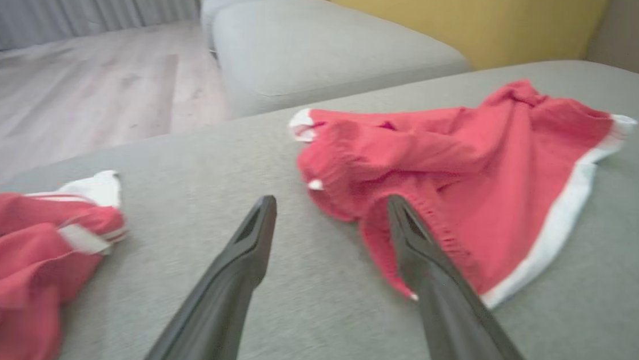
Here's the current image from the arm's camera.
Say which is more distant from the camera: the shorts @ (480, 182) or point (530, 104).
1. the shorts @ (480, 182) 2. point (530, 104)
2.
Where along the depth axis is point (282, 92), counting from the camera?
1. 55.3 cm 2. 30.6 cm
1.
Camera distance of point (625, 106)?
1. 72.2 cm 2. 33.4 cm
2.
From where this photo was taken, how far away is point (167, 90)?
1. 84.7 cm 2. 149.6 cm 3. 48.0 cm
2.
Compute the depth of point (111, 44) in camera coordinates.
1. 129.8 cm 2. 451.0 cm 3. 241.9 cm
3.
